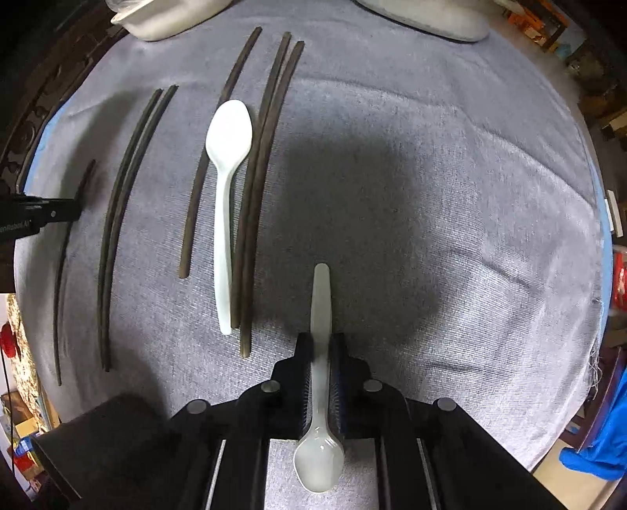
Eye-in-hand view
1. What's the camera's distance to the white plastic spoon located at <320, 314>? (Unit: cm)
Estimated at 11.4 cm.
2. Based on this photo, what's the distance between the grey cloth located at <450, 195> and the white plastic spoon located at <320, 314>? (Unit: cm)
Just about 9.7 cm.
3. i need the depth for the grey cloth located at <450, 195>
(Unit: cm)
Close to 11.5 cm.
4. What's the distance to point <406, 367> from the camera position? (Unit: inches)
The depth is 4.5 in.
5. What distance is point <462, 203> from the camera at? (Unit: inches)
Roughly 4.5 in.
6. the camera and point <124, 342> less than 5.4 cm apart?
Nope
